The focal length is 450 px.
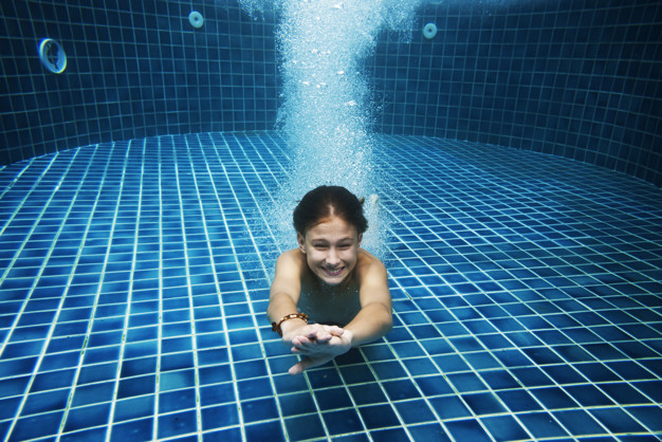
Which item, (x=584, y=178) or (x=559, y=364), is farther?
(x=584, y=178)

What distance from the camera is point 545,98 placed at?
5.64m

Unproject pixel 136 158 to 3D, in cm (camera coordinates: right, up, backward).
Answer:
(-214, 69, -501)

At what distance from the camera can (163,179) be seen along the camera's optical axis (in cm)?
433

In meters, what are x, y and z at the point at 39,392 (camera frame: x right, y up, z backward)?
(-1.08, -0.64, -1.69)

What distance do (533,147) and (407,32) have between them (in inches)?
91.7

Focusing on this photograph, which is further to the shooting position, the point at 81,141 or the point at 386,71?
the point at 386,71

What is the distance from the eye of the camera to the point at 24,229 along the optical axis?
310cm

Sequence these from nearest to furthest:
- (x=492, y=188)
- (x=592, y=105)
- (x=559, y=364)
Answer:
(x=559, y=364)
(x=492, y=188)
(x=592, y=105)

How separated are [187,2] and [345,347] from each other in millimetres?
5797

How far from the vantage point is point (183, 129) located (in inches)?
246

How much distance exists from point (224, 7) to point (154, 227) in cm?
401

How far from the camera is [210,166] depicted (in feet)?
15.8

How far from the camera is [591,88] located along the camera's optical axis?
5.18 meters

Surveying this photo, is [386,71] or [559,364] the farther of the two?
[386,71]

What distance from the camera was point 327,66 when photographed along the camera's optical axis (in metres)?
7.51

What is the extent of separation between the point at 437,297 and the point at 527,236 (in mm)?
1230

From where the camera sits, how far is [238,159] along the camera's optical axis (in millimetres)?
5148

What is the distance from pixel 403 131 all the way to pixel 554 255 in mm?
4103

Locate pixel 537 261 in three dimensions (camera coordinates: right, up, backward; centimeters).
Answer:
(132, -26, -290)

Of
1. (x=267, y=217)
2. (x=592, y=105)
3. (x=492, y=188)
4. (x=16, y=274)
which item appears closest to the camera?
(x=16, y=274)

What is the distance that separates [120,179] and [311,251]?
3271mm

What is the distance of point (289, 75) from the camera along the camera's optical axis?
6.66 meters
